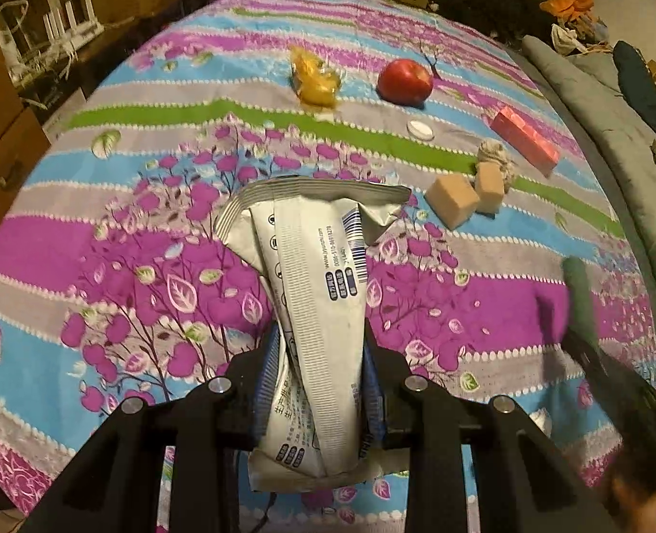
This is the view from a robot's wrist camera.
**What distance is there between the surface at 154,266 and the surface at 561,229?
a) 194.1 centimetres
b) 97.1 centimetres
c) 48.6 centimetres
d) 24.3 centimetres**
c

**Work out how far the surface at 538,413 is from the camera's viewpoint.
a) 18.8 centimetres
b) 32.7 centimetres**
a

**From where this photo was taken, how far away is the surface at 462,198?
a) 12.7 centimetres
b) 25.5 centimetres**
b

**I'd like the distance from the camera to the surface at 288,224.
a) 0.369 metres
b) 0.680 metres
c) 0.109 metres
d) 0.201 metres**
c

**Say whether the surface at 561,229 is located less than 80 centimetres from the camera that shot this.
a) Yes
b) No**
a

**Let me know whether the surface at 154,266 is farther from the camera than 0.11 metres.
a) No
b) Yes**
b

